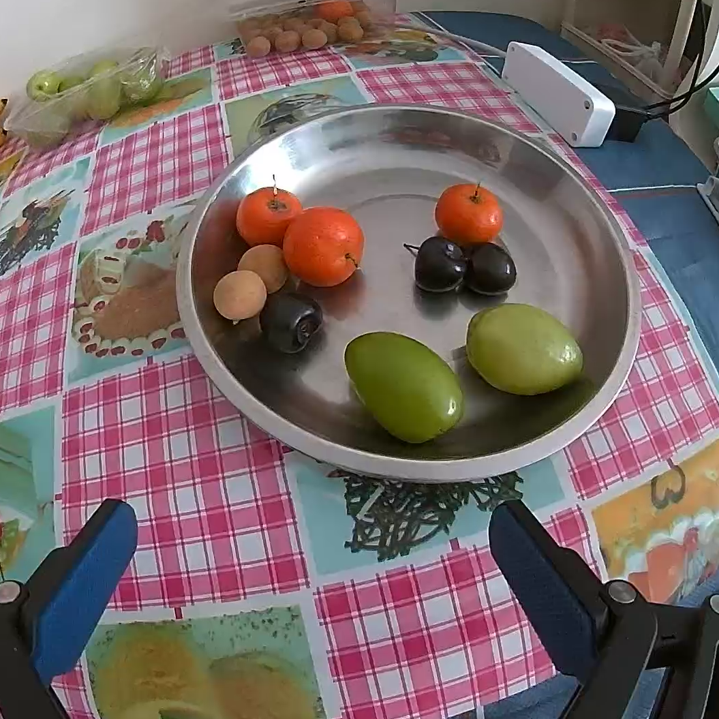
Prompt: Looking at the green fruit near <405, 384>, how wide is it (centimeters)? Number only.
Response: 3.4

Prompt: Which of the green fruit near <405, 384> and the metal plate near <378, 162> is at the front, depth-wise?
Response: green fruit

